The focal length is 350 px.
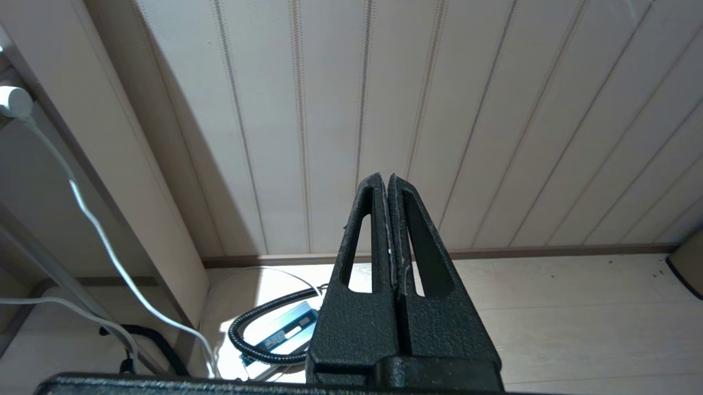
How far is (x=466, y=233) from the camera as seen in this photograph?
0.95m

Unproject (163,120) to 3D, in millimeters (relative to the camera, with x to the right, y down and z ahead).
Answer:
(-386, -161, 717)

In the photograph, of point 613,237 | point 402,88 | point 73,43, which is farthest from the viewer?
point 613,237

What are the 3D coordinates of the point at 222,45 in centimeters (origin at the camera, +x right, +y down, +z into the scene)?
(-22.3, -26.3, 60.3)

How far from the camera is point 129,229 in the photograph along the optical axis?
0.62 m

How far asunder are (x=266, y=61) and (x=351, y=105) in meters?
0.17

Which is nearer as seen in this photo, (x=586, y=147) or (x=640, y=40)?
(x=640, y=40)

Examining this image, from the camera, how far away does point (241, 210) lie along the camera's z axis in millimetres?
920

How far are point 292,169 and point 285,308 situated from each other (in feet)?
1.26

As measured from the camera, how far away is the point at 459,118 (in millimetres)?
690

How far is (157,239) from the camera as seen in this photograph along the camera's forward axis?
2.384 feet

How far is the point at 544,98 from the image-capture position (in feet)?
2.13

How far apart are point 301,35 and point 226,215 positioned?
0.53m

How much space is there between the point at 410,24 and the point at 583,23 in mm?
272

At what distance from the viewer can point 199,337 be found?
877mm

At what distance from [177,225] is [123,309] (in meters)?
0.28

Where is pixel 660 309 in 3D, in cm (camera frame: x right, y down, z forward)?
(72.2, 25.8, 82.2)

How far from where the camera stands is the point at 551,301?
2.779 ft

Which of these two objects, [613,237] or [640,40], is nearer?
[640,40]

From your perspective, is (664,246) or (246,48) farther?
(664,246)

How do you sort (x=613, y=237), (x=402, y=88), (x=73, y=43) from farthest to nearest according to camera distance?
1. (x=613, y=237)
2. (x=402, y=88)
3. (x=73, y=43)

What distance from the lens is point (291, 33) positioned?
0.58 m

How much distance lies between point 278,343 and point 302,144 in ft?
1.58
